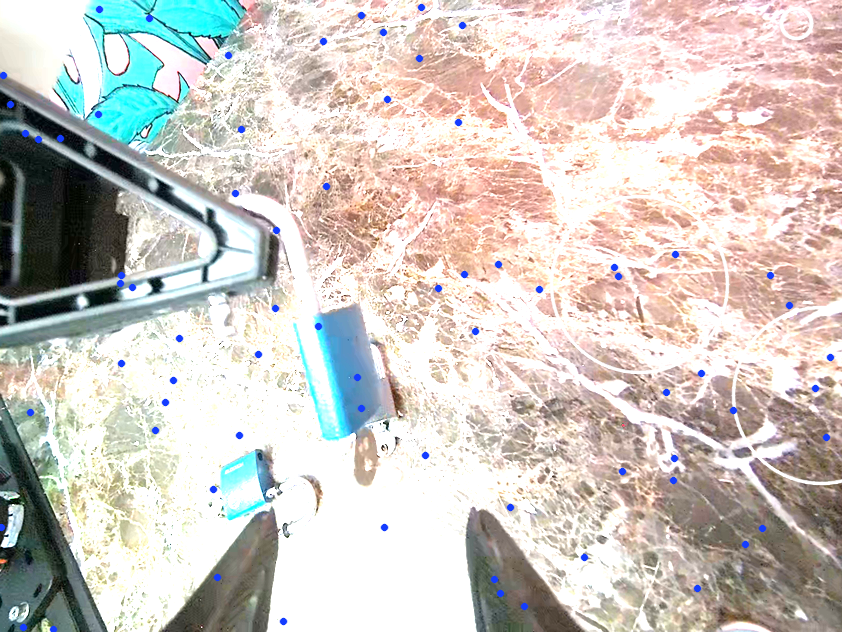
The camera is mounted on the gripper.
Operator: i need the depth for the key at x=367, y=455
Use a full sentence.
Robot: Measured from the camera, the key at x=367, y=455 is 24.7 centimeters away.
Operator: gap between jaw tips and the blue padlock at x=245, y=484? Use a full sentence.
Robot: From the end effector fingertips to the blue padlock at x=245, y=484 it is 19.6 centimeters.
